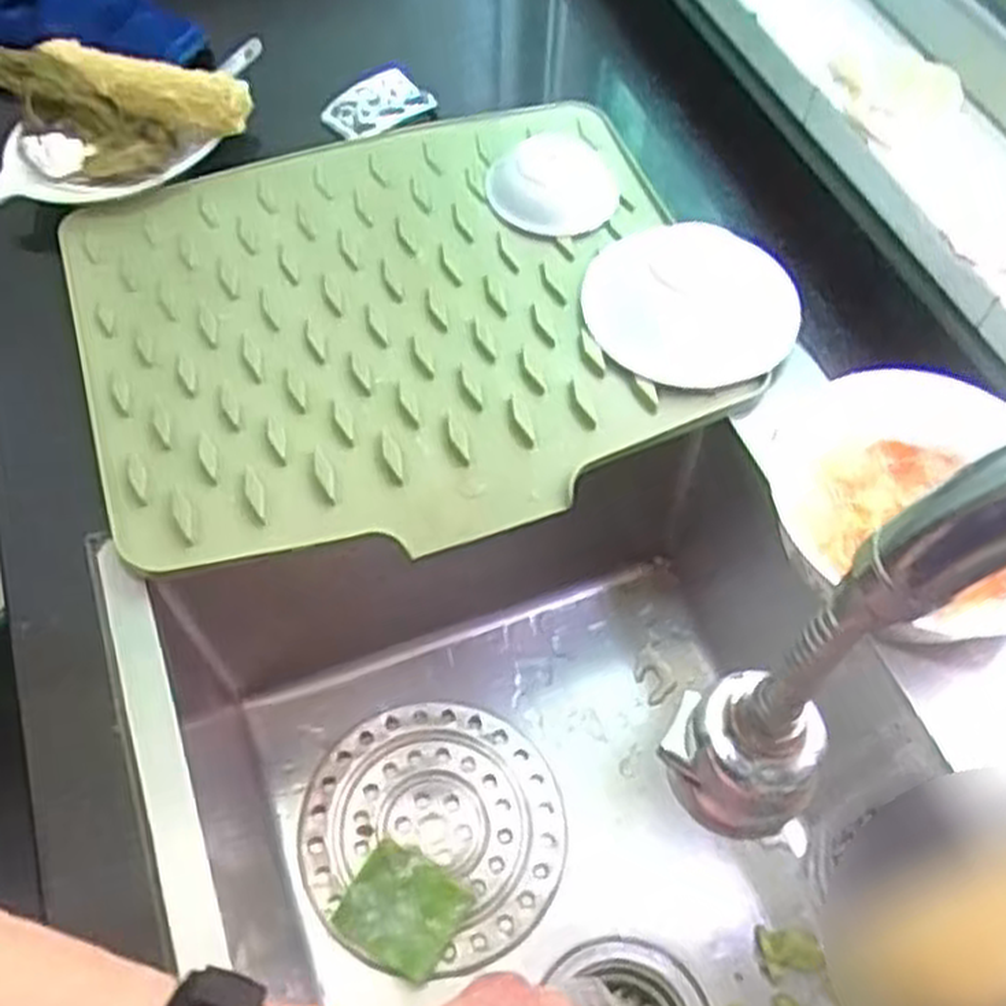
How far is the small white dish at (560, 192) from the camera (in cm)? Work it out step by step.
Edges: (485, 190), (619, 190)
Actual size ~ 9.3 cm
Size in pixels = 619 - 485 = 134 px
Focal length ~ 970 px
Depth = focal length * actual size / size in pixels = 970 * 9.3 / 134 = 67.3 cm
